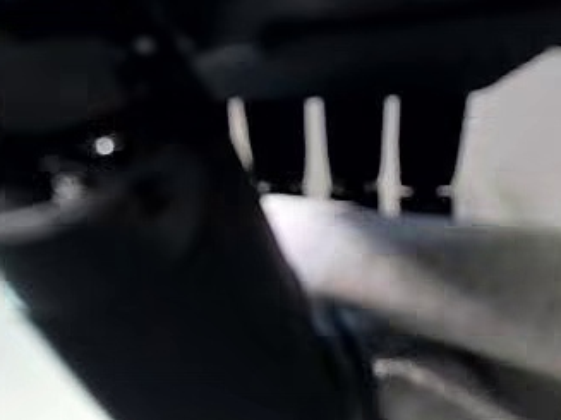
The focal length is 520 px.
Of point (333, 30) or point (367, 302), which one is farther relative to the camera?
point (367, 302)

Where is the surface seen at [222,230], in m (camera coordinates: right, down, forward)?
(-0.007, 0.003, 0.064)

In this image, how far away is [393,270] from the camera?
9.5cm

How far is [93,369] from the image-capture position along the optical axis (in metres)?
0.07

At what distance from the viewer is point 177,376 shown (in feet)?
0.23

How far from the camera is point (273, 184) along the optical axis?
5.01 inches

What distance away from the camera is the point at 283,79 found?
0.07 meters

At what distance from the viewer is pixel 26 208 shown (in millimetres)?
66

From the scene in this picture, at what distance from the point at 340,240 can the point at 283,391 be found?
0.119ft

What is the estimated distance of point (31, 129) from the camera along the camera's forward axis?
0.06m

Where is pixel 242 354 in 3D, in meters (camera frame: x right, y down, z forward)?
(-0.005, 0.020, 0.071)

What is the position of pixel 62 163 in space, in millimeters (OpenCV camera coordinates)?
(-26, -5, 65)

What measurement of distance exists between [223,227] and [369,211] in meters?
0.05

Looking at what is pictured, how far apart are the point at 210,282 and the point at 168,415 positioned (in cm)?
2.2

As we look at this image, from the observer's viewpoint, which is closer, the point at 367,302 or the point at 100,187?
the point at 100,187

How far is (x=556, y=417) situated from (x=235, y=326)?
5.5 cm

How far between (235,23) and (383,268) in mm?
54

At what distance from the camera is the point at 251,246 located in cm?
6.8

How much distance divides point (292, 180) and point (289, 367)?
0.204ft

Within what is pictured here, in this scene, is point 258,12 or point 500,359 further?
point 500,359

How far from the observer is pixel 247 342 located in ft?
0.23
